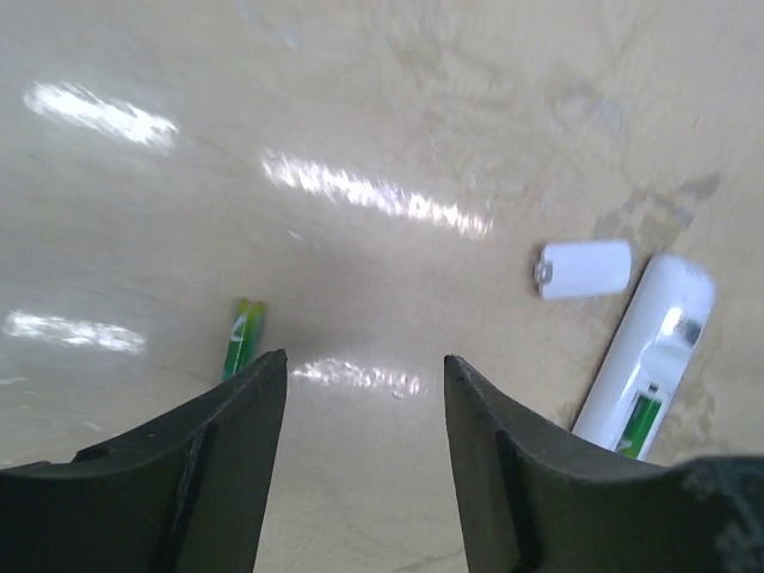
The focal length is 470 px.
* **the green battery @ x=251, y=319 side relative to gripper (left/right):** left
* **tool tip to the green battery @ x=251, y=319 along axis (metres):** 0.035
